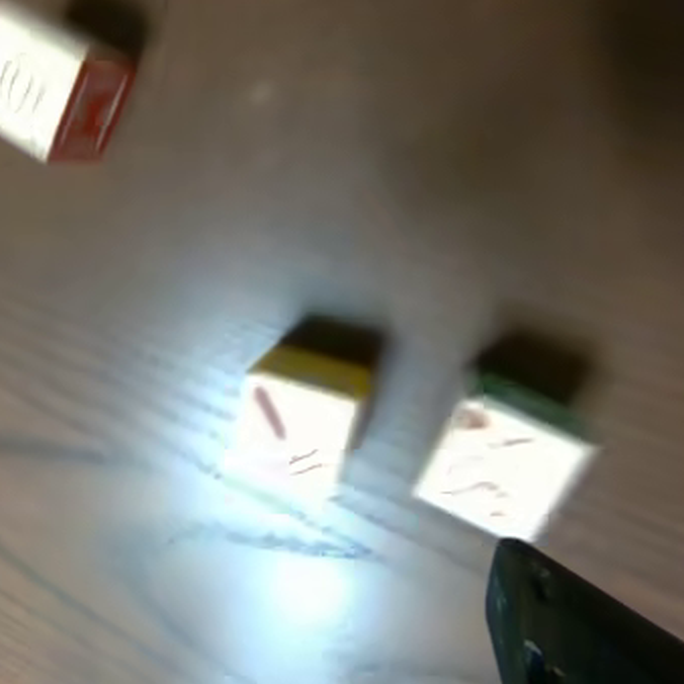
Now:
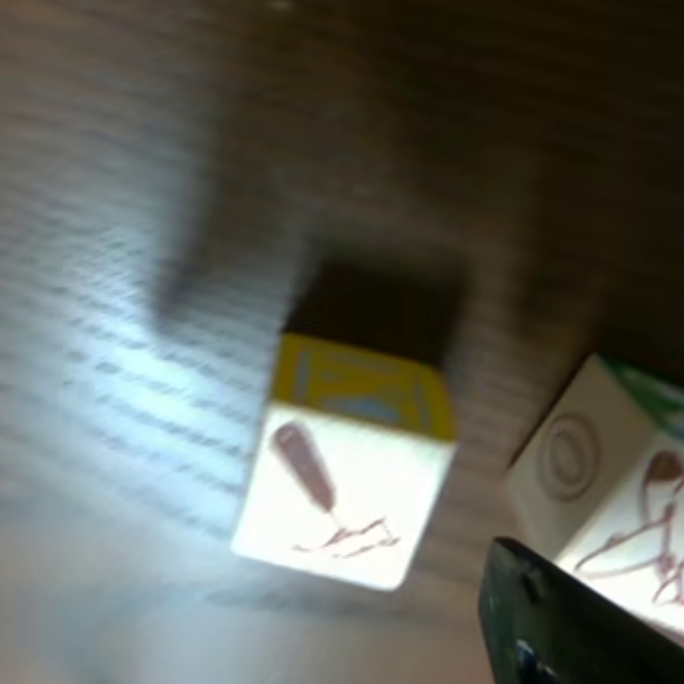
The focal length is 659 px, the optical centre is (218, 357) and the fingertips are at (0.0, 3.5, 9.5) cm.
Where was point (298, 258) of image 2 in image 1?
[289, 303]
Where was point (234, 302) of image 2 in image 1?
[248, 328]
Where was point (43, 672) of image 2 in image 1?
[117, 598]
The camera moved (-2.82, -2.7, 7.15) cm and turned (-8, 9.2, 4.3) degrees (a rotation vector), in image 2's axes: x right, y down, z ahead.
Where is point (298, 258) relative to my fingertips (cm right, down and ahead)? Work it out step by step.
In image 1: (289, 303)
Lens distortion: small
Without the rotation = (289, 303) rotated by (8, -9.2, -4.3) degrees = (175, 208)
Disparity in x = 175 - 298 = -123 px
Pixels from centre = 175 - 218 = -43 px
Depth = (focal length · move right - pixels from centre · move ahead) / disparity = (659 · (-2.82) - (-43) · 7.15) / (-123) = (-1858.38 - (-307.45)) / (-123) = -1550.93 / (-123) = 12.6 cm
Right of the camera = (x - centre x) · depth / focal length = (298 - 218) · 12.6 / 659 = 1.5 cm
Down from the camera = (y - centre y) · depth / focal length = (258 - 357) · 12.6 / 659 = -1.9 cm
From the fingertips = (right, down, depth) - fingertips = (1.5, -1.9, 12.6) - (0.0, 3.5, 9.5) = (1.5, -5.4, 3.1) cm
Would closing now pinch that exact spot? no
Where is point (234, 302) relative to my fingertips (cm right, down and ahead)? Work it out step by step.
In image 1: (248, 328)
Lens distortion: small
Without the rotation = (248, 328) rotated by (8, -9.2, -4.3) degrees = (136, 236)
Disparity in x = 136 - 234 = -98 px
Pixels from centre = 136 - 218 = -82 px
Depth = (focal length · move right - pixels from centre · move ahead) / disparity = (659 · (-2.82) - (-82) · 7.15) / (-98) = (-1858.38 - (-586.3)) / (-98) = -1272.08 / (-98) = 13.0 cm
Right of the camera = (x - centre x) · depth / focal length = (234 - 218) · 13.0 / 659 = 0.3 cm
Down from the camera = (y - centre y) · depth / focal length = (302 - 357) · 13.0 / 659 = -1.1 cm
From the fingertips = (right, down, depth) - fingertips = (0.3, -1.1, 13.0) - (0.0, 3.5, 9.5) = (0.3, -4.6, 3.5) cm
Would closing now pinch that exact spot? no
